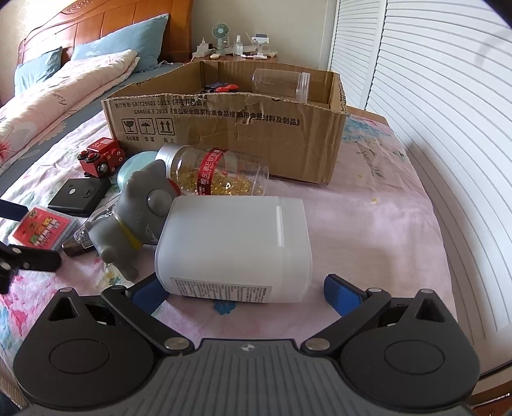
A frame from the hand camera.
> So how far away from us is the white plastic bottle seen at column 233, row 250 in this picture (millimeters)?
121 millimeters
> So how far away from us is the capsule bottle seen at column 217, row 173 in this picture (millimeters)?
170 millimeters
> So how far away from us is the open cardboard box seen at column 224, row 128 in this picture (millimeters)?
197 millimeters
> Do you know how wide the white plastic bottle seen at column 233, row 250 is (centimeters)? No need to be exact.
8 centimeters
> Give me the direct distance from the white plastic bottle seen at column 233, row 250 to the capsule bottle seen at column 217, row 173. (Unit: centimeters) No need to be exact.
7 centimeters
